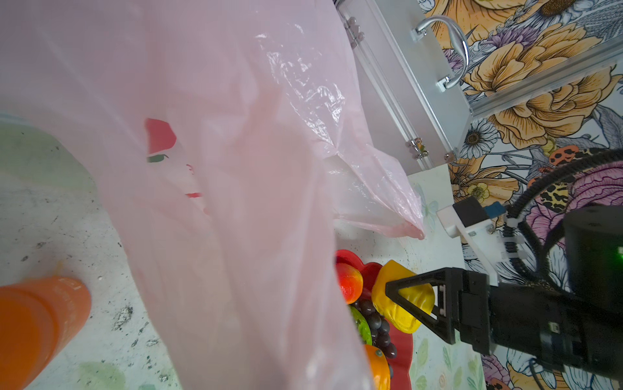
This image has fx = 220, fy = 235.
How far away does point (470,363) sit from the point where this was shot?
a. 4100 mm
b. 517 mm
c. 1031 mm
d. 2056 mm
b
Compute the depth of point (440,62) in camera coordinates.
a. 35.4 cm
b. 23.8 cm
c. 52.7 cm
a
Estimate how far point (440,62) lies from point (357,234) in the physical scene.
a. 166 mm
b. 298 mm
b
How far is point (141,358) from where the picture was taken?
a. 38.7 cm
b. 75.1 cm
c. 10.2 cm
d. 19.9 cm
d
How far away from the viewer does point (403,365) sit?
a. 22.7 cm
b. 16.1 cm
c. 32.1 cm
c
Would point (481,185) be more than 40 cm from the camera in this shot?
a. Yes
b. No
a
